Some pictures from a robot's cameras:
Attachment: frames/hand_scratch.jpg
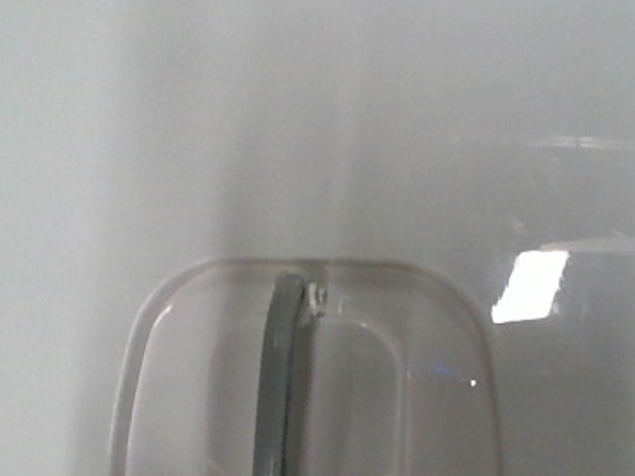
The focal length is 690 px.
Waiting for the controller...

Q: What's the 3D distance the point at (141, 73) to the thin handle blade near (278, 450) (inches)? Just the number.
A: 4.9
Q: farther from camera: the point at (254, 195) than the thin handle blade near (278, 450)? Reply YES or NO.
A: YES
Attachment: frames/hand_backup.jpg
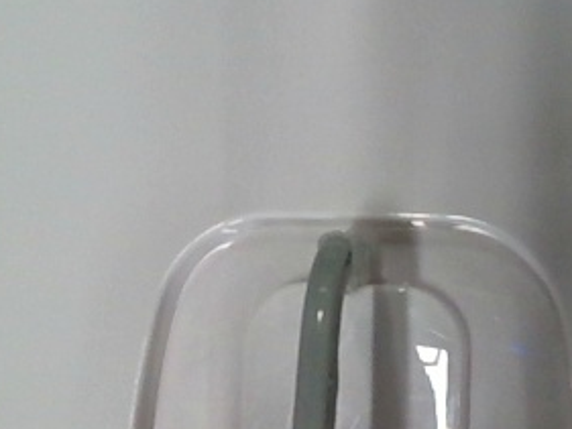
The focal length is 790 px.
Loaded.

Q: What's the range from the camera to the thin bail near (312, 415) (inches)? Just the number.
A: 5.9
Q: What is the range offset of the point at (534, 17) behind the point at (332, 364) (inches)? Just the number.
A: 1.6
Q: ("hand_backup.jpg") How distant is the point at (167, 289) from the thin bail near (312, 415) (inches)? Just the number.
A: 3.4
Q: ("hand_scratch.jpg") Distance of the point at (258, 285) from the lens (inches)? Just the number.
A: 7.7
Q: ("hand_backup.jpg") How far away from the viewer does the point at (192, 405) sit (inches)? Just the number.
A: 8.6
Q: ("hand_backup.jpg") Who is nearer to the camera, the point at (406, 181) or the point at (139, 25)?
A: point at (406, 181)
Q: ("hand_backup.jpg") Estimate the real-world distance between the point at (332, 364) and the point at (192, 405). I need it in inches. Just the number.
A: 2.8
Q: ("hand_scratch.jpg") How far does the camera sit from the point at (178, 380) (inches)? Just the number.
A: 7.8
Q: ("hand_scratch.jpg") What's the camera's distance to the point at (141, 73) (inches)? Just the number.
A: 8.1
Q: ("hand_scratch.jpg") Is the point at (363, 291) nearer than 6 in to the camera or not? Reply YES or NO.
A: NO
